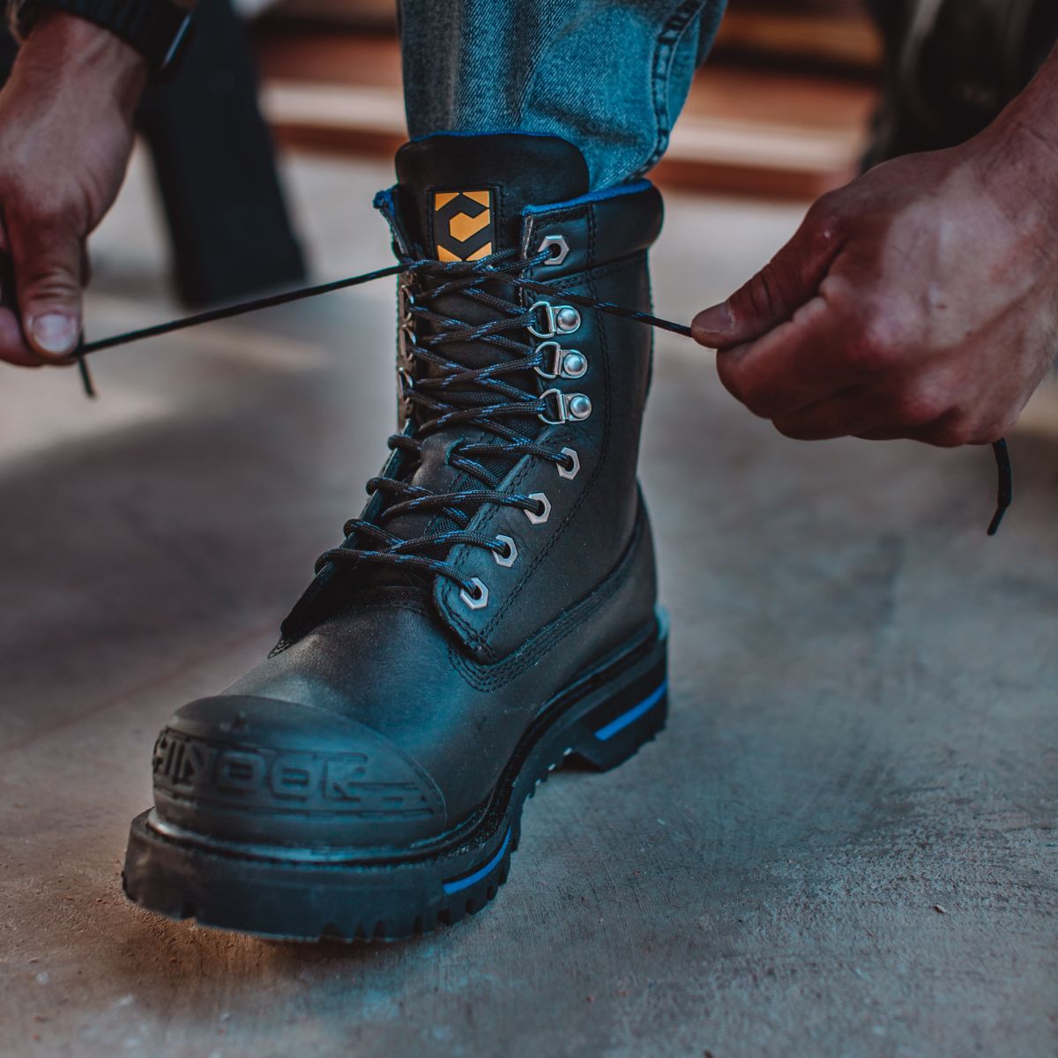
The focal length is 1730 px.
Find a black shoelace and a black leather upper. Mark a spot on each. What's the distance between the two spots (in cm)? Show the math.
Black shoelace: pixel (455, 396), depth ~ 72.3 cm
Black leather upper: pixel (414, 649), depth ~ 67.6 cm
Difference across the image ~ 10.3 cm
Depth difference = 72.3 - 67.6 = 4.7 cm
Total distance = sqrt(difference across the image**2 + depth difference**2) = sqrt(10.3**2 + 4.7**2) = 11.3 cm
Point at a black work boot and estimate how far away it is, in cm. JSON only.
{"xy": [443, 585], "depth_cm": 68.3}
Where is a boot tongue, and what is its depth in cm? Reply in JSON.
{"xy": [470, 228], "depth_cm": 70.8}
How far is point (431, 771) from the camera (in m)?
0.65
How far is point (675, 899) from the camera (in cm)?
67.3
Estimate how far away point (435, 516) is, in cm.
70.3
